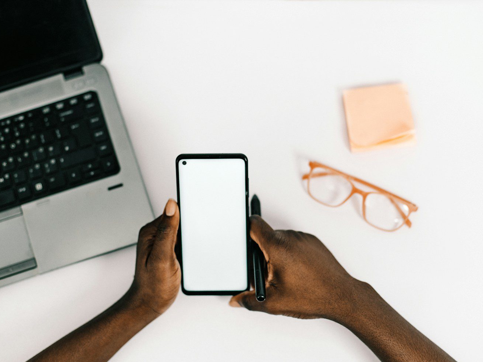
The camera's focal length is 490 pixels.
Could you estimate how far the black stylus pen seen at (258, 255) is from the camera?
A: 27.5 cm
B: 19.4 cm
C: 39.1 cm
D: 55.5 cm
D: 55.5 cm
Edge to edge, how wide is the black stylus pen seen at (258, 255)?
1.2 cm
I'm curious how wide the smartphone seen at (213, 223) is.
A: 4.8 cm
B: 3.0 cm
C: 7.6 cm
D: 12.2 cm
C: 7.6 cm
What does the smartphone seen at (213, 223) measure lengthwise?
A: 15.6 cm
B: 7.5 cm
A: 15.6 cm
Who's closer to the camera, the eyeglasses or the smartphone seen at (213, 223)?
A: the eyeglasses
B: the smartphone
B: the smartphone
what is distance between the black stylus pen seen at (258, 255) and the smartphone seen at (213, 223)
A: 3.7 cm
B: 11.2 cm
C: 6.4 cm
C: 6.4 cm
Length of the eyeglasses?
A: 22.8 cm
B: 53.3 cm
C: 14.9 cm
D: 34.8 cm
C: 14.9 cm
